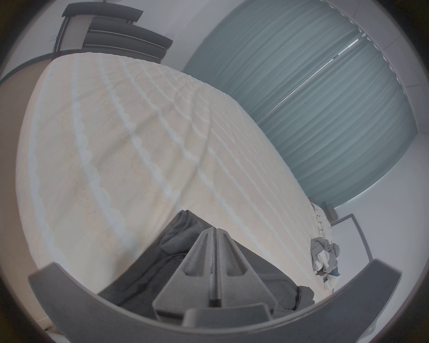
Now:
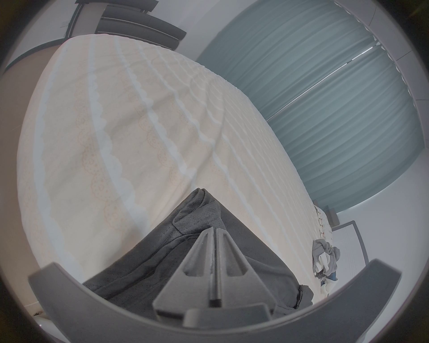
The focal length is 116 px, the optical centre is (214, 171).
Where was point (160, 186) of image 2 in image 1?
[147, 212]
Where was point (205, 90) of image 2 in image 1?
[190, 102]
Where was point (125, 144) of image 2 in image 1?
[111, 174]
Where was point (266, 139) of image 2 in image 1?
[257, 143]
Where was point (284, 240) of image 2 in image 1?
[278, 245]
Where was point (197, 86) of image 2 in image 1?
[183, 99]
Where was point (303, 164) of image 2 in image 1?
[297, 162]
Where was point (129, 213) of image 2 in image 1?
[122, 239]
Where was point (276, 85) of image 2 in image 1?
[264, 87]
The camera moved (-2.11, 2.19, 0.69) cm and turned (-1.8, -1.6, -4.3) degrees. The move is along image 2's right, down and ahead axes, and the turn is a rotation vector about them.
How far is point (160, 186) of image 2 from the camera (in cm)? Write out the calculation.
In image 1: (147, 212)
Lens distortion: too large to triangulate
Estimated depth ≈ 11.8 cm
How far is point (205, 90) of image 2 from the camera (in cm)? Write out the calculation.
In image 1: (190, 102)
Lens distortion: too large to triangulate
Estimated depth ≈ 33.0 cm
